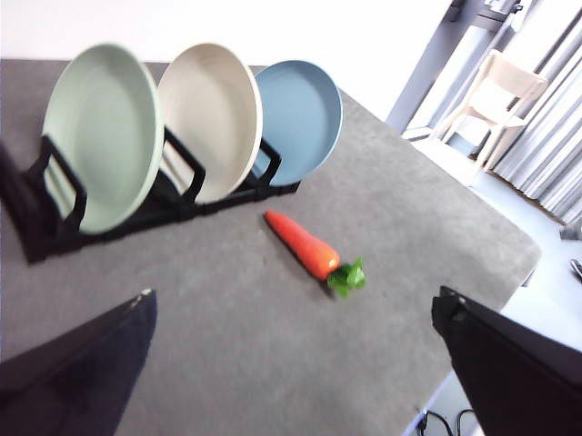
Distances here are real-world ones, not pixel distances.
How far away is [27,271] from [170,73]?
0.309 m

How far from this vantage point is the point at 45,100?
637 millimetres

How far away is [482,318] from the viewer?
0.352 ft

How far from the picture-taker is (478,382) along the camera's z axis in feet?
0.356

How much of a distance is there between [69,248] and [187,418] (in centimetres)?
22.4

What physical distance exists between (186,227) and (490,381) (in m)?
0.486

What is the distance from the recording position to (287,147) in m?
0.659

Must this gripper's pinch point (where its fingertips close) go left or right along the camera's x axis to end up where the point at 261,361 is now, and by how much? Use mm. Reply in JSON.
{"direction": "left", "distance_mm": 38}

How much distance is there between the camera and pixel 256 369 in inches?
16.97

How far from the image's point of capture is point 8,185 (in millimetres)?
433

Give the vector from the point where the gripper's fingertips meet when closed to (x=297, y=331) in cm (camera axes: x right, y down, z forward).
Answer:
(0.0, 10.7, 35.4)

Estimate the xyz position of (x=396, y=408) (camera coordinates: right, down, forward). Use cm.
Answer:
(10.9, 21.1, 46.1)

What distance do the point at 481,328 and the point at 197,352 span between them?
1.197 ft

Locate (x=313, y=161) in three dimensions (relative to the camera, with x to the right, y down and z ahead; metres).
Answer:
(0.024, -0.089, 0.634)

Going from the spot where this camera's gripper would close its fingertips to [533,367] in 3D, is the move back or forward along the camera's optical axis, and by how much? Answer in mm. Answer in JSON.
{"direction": "back", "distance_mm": 45}

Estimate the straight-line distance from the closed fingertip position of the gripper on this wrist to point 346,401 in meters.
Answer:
0.358

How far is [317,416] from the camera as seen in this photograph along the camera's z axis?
418 mm

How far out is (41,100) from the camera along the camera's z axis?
633mm

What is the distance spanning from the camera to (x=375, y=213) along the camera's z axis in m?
0.752

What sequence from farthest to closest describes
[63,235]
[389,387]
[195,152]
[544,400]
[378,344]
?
[195,152]
[378,344]
[389,387]
[63,235]
[544,400]

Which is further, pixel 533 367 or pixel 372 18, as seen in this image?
pixel 372 18

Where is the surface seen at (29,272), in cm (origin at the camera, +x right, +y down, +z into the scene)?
(-27.1, 5.5, 41.9)

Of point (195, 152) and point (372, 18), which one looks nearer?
point (195, 152)

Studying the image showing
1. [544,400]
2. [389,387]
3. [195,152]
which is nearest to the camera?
[544,400]

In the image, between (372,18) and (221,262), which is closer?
(221,262)

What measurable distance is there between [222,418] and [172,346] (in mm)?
86

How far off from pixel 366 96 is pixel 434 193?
0.798 meters
